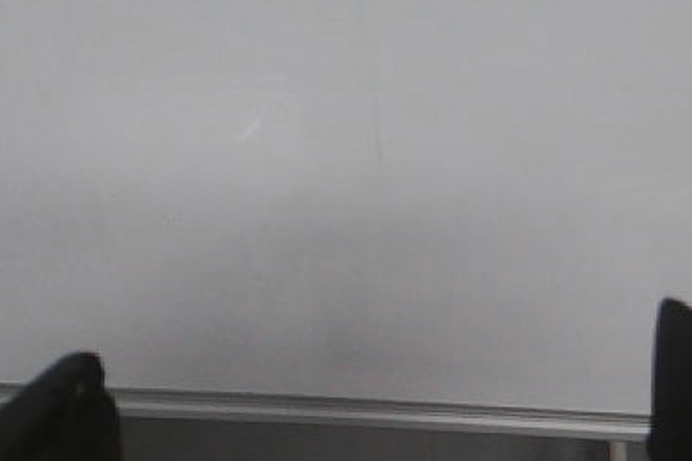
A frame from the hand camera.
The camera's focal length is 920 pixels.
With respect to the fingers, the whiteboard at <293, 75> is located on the left.
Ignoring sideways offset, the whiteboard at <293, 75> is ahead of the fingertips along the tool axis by 22cm.
